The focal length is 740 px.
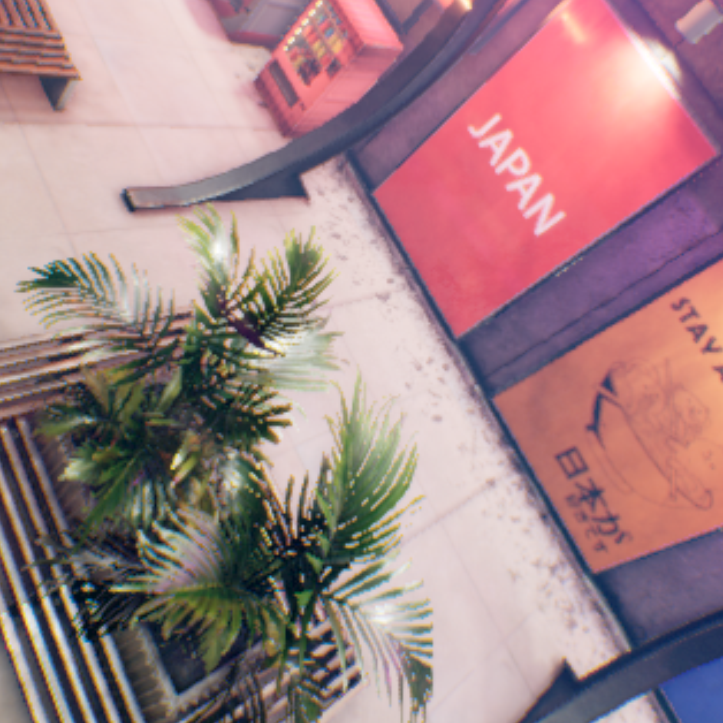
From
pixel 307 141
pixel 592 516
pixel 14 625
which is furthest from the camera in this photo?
pixel 592 516

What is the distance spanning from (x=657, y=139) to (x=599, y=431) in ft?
12.2

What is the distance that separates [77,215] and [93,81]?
7.26 feet

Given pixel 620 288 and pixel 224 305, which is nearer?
pixel 224 305

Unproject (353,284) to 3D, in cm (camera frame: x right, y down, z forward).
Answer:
(-11, -114, 1031)

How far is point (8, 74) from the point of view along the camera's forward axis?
824cm

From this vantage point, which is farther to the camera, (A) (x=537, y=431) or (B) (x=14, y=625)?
(A) (x=537, y=431)

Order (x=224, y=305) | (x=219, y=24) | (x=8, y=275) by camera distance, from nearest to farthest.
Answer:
1. (x=224, y=305)
2. (x=8, y=275)
3. (x=219, y=24)

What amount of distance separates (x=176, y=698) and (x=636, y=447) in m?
6.20

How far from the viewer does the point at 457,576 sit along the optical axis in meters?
9.02

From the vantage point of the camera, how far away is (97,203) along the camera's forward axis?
8212 millimetres

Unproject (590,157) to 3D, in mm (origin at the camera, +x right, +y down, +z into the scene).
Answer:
(2834, -2553, 8803)

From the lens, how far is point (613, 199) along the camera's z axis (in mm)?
8742

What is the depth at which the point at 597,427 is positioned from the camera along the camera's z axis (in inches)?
378

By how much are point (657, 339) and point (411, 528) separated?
12.1 feet

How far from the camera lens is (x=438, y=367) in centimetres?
1063

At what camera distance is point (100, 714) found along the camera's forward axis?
20.0 ft

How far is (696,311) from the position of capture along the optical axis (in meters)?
8.45

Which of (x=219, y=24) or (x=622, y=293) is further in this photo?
(x=219, y=24)

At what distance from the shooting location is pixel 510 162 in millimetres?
9523

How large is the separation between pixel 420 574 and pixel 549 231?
4497mm

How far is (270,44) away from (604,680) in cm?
1008

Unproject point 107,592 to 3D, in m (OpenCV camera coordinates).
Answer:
(-1.61, 1.43, 4.93)
